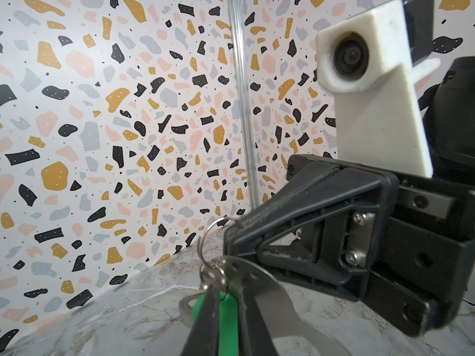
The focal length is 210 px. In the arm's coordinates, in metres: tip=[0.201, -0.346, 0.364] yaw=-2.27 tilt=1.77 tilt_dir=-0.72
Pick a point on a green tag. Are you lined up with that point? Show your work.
Green tag: at (228, 307)
Where the gripper would land if lowered straight down: (225, 299)
Gap right in the picture ≈ 0.001 m
Gap up in the picture ≈ -0.003 m
Picture right, in the arm's axes = (cos(yaw), sin(yaw)) = (cos(-2.27), sin(-2.27)) = (-0.644, -0.765)
Picture up, in the arm's axes = (-sin(yaw), cos(yaw)) = (0.765, -0.644)
Move = gap right · picture right + gap up · picture up = 0.001 · (-0.644, -0.765) + (-0.003) · (0.765, -0.644) = (-0.003, 0.001) m
Goal = tip + move = (0.201, -0.346) + (-0.003, 0.001) = (0.198, -0.345) m
Distance to move = √((-0.003)² + 0.001²) = 0.003 m
Lined up (within 0.02 m)? 0.003 < 0.02, so yes
